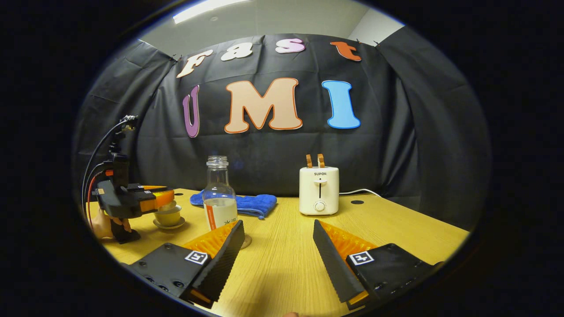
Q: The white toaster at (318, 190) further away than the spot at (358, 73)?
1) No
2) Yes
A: 1
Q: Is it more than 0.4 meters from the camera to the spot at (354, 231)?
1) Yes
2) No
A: 2
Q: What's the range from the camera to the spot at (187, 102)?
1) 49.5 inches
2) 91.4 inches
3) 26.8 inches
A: 3
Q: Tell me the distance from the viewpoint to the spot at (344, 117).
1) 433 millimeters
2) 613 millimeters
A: 2
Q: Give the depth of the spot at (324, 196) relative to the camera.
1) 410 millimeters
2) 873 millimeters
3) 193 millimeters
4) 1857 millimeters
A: 1
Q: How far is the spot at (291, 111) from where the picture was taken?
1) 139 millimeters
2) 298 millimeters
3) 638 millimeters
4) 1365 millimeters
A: 3
